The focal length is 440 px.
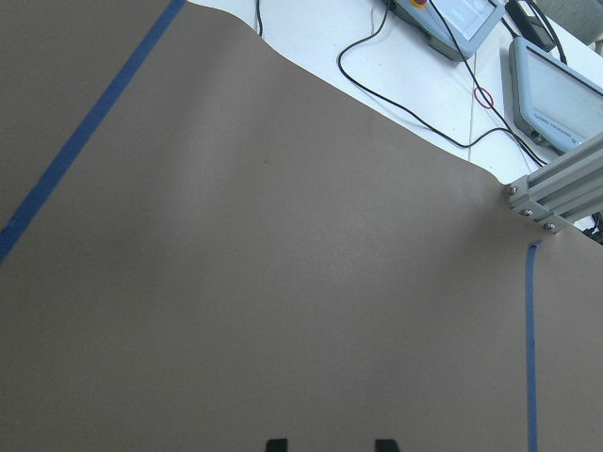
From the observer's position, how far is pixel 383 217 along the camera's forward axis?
37.3cm

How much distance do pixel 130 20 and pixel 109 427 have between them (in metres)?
0.293

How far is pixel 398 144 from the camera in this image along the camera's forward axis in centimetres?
41.9

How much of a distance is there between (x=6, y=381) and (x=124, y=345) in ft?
0.190

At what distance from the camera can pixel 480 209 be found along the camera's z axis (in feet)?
1.414

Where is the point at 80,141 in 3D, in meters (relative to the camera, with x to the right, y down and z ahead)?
(-0.145, -0.057, 0.286)

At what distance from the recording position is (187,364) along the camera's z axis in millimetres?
259

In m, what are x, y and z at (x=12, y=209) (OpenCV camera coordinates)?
(-0.167, -0.011, 0.253)

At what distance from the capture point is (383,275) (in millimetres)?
349

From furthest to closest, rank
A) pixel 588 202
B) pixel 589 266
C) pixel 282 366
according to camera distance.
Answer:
pixel 589 266
pixel 588 202
pixel 282 366

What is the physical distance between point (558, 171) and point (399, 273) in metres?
0.192

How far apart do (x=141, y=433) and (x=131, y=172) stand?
0.161m

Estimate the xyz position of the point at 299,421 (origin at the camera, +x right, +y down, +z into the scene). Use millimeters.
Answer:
(-2, 121, 274)

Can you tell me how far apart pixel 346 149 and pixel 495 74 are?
519mm

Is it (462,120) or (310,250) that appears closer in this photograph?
(310,250)

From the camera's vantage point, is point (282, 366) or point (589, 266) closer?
point (282, 366)

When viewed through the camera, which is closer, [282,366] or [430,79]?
[282,366]

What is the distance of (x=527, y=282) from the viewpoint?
41.9 cm

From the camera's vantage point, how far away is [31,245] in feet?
0.819

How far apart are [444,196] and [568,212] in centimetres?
13.1

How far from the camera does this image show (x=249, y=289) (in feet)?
0.969

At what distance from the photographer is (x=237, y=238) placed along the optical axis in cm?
30.7

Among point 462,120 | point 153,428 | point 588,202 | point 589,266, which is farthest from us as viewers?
point 462,120
